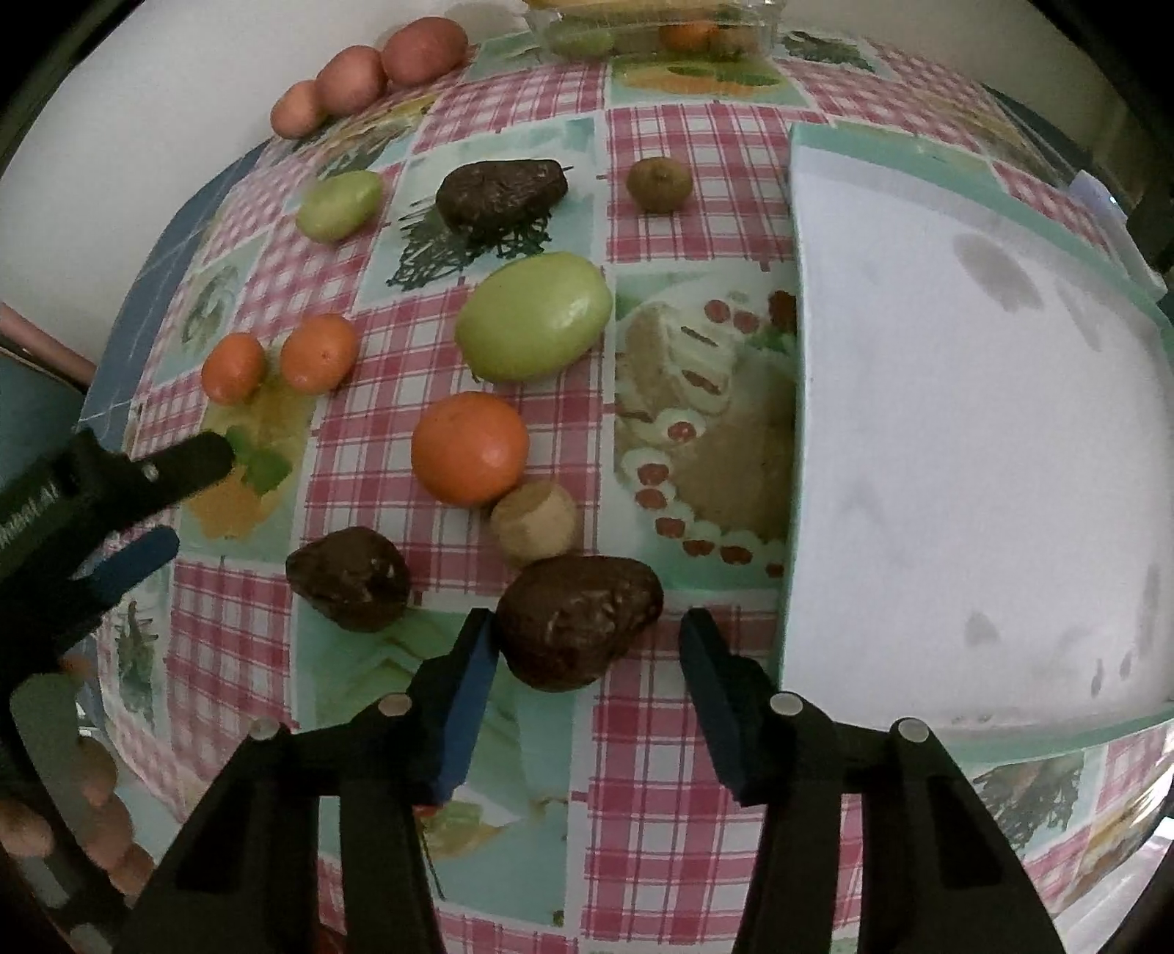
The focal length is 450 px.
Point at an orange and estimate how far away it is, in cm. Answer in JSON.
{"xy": [470, 442], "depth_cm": 12.3}
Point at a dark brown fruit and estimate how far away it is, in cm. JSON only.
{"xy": [572, 614], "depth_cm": 10.5}
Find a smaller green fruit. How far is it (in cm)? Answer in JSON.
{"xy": [336, 207], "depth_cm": 17.3}
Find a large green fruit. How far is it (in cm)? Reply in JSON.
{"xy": [540, 312], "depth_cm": 12.4}
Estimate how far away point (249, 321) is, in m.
0.207
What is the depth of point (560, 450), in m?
0.147
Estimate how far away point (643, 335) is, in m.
0.150
